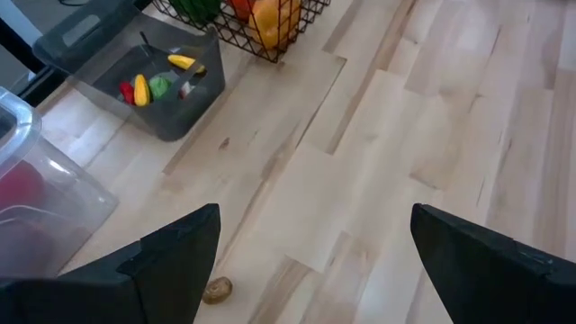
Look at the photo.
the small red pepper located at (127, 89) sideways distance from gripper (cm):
left: 23.2
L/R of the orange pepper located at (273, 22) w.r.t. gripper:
left
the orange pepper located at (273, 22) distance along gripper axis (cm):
32.8
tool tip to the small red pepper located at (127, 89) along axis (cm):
30.5
